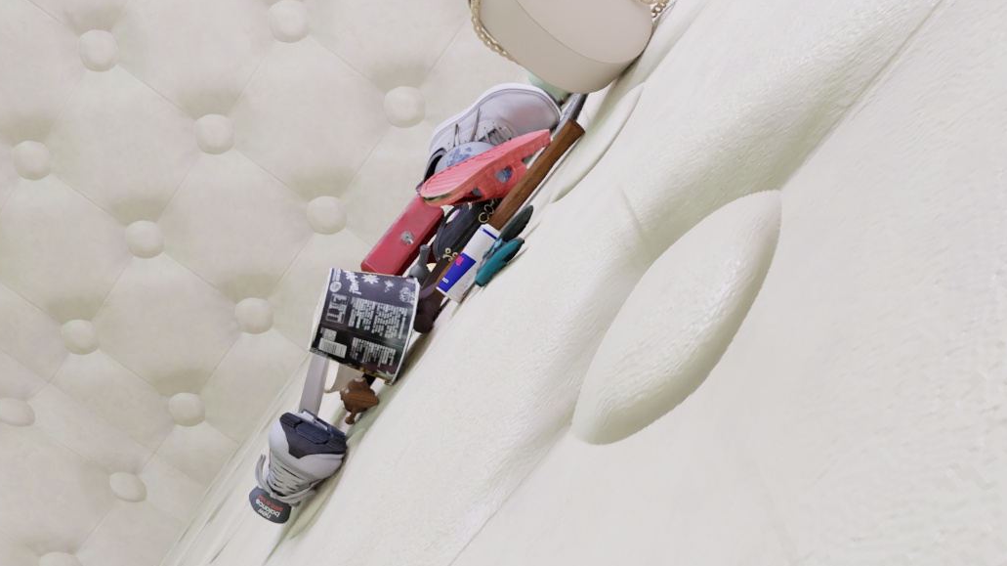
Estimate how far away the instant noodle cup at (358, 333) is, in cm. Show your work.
Opposite edges: (410, 277), (376, 378)
True size parallel to the image plane ≈ 12.9 cm
Size in pixels = sqrt((410 - 376)^2 + (378 - 277)^2) = 107 px
Focal length ≈ 900 px
Distance = focal length * true size / size in pixels = 900 * 12.9 / 107 = 108.5 cm
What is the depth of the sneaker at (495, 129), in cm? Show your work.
Opposite edges: (426, 164), (559, 108)
True size parallel to the image plane ≈ 21.3 cm
Size in pixels = sqrt((559 - 426)^2 + (164 - 108)^2) = 144 px
Distance = focal length * true size / size in pixels = 900 * 21.3 / 144 = 133.1 cm
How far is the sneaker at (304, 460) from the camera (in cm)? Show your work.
Opposite edges: (321, 419), (261, 517)
True size parallel to the image plane ≈ 13.6 cm
Size in pixels = sqrt((321 - 261)^2 + (517 - 419)^2) = 115 px
Distance = focal length * true size / size in pixels = 900 * 13.6 / 115 = 106.4 cm
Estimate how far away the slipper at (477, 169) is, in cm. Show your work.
Opposite edges: (419, 195), (550, 138)
True size parallel to the image plane ≈ 18.7 cm
Size in pixels = sqrt((550 - 419)^2 + (195 - 138)^2) = 143 px
Distance = focal length * true size / size in pixels = 900 * 18.7 / 143 = 117.7 cm
